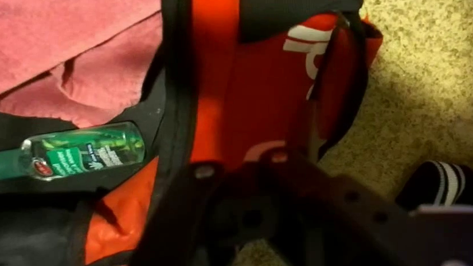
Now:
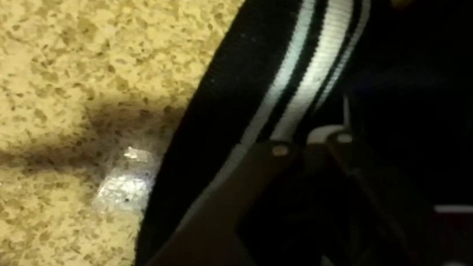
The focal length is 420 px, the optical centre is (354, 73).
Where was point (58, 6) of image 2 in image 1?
hidden
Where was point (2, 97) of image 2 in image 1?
hidden
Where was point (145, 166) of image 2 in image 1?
hidden
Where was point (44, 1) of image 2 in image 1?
hidden
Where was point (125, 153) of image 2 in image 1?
hidden
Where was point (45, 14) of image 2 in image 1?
hidden
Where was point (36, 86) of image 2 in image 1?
hidden
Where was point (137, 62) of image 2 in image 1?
hidden
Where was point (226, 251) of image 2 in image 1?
on the gripper
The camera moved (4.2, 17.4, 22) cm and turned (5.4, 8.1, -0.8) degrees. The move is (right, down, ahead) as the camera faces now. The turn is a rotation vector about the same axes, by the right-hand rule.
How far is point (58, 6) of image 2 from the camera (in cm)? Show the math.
Same point in image 1: hidden, so can't triangulate
Depth ~ 17.1 cm
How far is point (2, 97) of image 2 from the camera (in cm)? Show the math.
Same point in image 1: hidden, so can't triangulate
Depth ~ 17.3 cm
